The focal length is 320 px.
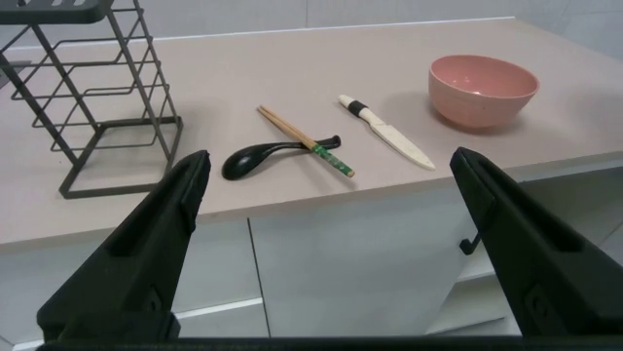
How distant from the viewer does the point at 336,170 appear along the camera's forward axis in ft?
1.309

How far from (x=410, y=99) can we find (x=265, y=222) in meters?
0.329

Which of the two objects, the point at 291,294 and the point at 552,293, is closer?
the point at 552,293

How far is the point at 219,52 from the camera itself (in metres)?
0.703

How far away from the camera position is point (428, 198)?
1.399 feet

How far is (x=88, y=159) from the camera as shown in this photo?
41.2cm

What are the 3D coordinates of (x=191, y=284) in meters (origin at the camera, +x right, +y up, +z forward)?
(-0.167, -0.148, 0.447)

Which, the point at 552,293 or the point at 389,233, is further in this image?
the point at 389,233

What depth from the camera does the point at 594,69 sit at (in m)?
0.655

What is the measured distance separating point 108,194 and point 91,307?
0.351 meters

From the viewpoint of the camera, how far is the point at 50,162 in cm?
41.0

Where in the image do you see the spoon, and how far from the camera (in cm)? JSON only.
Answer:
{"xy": [261, 158], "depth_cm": 38.8}

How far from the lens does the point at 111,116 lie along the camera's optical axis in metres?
0.485

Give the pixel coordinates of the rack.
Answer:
[92,93]

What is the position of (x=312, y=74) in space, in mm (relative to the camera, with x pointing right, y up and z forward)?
(6, 201, 611)

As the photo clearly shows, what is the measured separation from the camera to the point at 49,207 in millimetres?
353

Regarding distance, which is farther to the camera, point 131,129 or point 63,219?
point 131,129

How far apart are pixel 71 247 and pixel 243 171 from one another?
20.7 cm

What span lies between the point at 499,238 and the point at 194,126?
449mm
